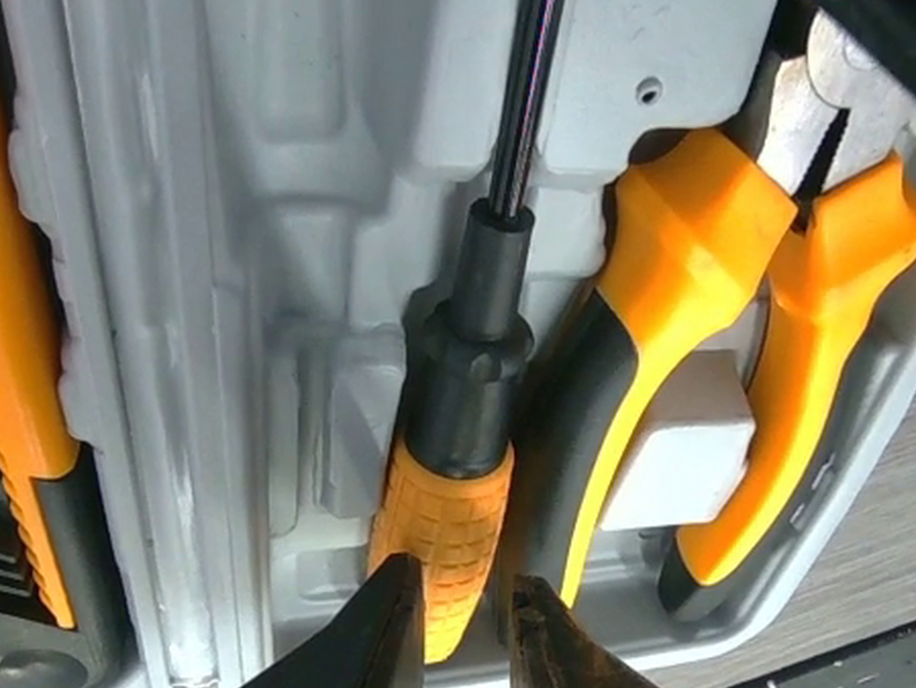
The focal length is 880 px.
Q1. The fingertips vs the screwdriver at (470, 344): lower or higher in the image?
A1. lower

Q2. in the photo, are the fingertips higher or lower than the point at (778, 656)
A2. higher

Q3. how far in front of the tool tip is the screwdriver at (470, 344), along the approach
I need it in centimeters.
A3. about 1.1 centimeters

